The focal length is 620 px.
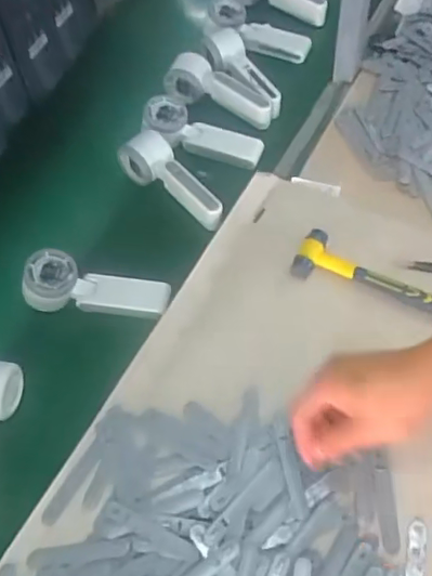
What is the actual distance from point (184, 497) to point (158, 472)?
0.04 metres

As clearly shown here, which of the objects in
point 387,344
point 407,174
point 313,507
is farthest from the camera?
point 407,174

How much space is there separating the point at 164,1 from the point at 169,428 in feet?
2.73

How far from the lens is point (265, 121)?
0.86 m

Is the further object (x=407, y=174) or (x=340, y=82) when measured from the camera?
(x=340, y=82)

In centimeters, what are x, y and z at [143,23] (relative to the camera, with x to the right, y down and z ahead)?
(-13.4, -48.8, 111.6)

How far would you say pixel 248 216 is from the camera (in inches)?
30.24

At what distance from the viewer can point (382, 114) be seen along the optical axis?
829 millimetres

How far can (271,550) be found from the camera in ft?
1.89

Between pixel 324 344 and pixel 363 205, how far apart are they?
0.20 metres

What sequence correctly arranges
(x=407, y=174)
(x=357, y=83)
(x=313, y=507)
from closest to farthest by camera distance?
(x=313, y=507), (x=407, y=174), (x=357, y=83)

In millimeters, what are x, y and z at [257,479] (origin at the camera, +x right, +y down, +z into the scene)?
(38, 176, 594)

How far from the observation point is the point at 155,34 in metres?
1.12

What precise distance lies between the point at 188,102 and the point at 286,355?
1.367ft

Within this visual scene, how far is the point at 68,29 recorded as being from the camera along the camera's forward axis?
91.0 cm

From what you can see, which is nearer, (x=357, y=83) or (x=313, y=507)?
(x=313, y=507)

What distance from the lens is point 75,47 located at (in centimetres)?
93.5

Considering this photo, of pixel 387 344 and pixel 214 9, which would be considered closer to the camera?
pixel 387 344

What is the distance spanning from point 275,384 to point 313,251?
0.16 metres

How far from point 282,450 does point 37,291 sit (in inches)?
12.35

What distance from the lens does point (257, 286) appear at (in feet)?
2.35

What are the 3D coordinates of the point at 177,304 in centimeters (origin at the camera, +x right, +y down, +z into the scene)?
(-4.4, 1.8, 70.4)

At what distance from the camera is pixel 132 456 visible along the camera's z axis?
0.63 meters
